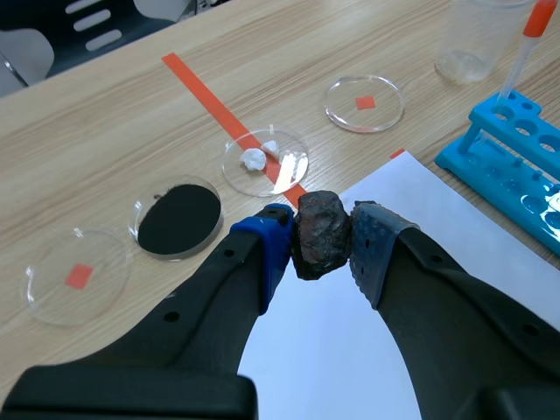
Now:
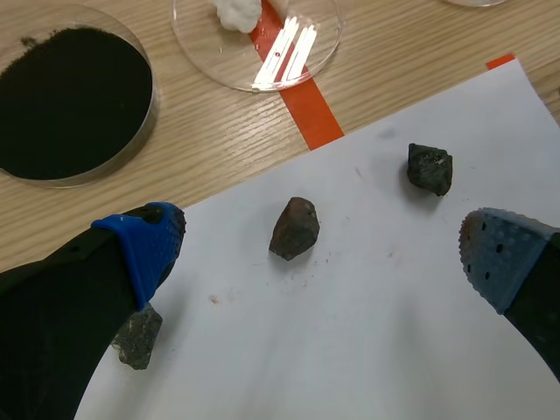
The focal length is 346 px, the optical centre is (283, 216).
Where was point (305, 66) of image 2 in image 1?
[293, 178]
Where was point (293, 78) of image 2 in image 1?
[288, 185]
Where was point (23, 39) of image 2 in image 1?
[154, 196]
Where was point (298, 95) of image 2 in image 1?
[293, 193]
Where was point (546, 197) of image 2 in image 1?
[442, 214]
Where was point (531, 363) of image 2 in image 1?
hidden
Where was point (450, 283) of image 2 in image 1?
hidden
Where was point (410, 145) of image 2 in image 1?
[354, 203]
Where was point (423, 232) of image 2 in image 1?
hidden
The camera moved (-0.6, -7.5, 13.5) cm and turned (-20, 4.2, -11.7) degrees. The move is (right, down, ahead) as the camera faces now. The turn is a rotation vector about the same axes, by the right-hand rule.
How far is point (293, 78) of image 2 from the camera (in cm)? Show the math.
Same point in image 1: (288, 185)
Lens distortion: small
Without the rotation = (288, 185) rotated by (20, -4.2, 11.7) degrees = (282, 54)
Parallax in y = 54 - 78 = -24 px
Pixels from centre = 54 - 216 = -162 px
Depth = (focal length · move down - pixels from centre · move ahead) / parallax = (346 · (-7.5) - (-162) · 13.5) / (-24) = (-2595 - (-2187)) / (-24) = -408 / (-24) = 17.0 cm
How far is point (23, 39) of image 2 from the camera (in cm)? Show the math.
Same point in image 1: (154, 196)
Lens distortion: small
Without the rotation = (154, 196) rotated by (20, -4.2, 11.7) degrees = (130, 31)
Parallax in x = 130 - 23 = 107 px
Pixels from centre = 130 - 283 = -153 px
Depth = (focal length · move right - pixels from centre · move ahead) / parallax = (346 · (-0.6) - (-153) · 13.5) / 107 = (-207.6 - (-2065.5)) / 107 = 1857.9 / 107 = 17.4 cm
